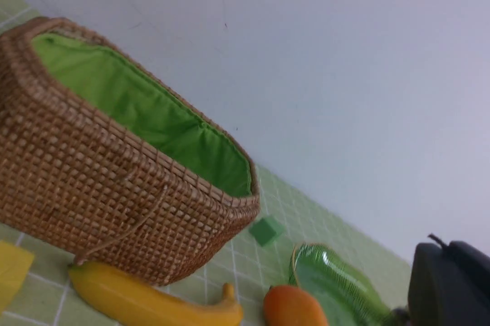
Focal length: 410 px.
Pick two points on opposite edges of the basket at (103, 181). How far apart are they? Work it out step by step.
Physical size ≈ 19.9 cm
Edges: (40, 239), (161, 82)
Apparent size = sqrt((161 - 40)^2 + (239 - 82)^2) = 198 px
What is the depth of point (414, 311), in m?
0.11
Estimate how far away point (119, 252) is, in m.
0.37
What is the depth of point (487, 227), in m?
1.07
